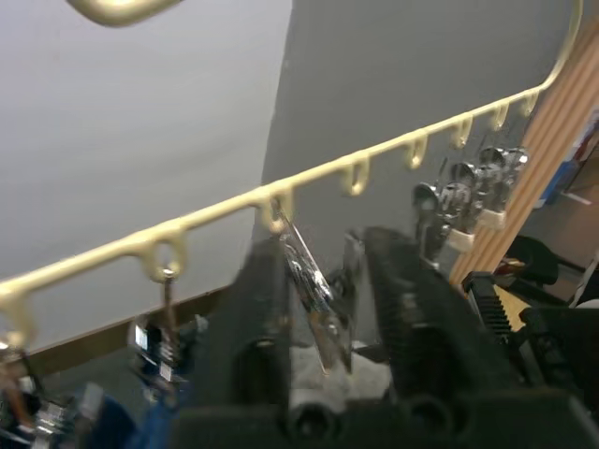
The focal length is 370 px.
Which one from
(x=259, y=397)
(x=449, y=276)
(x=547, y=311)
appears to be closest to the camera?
(x=259, y=397)

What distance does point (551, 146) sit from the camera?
1.245 ft

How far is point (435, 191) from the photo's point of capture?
181mm

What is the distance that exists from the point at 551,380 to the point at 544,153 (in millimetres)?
324

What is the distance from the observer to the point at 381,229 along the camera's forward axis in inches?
4.03

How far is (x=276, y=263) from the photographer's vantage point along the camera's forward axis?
0.090m

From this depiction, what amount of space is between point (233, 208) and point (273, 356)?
56 millimetres

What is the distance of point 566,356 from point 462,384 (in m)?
0.112

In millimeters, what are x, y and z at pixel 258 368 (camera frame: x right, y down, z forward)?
(-8, 27, 67)

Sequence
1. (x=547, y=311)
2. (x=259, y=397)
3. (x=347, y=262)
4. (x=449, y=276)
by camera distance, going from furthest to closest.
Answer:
1. (x=449, y=276)
2. (x=547, y=311)
3. (x=347, y=262)
4. (x=259, y=397)

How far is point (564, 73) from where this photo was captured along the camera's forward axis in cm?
35.8

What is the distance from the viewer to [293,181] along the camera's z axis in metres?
0.123

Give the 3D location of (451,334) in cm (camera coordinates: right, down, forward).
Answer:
(2.7, 2.1, 6.6)

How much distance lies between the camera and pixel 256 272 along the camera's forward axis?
8.7 cm

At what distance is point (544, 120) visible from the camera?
376 millimetres

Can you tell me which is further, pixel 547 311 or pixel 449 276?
pixel 449 276

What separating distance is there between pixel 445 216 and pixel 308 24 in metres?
0.783

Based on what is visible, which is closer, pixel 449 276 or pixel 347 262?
pixel 347 262

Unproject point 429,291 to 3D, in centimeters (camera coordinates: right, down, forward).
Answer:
(2.6, 1.5, 7.6)

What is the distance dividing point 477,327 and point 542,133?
15.61 inches

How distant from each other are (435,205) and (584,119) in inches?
11.58

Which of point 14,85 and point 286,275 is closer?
point 286,275

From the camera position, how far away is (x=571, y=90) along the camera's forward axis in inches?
14.00
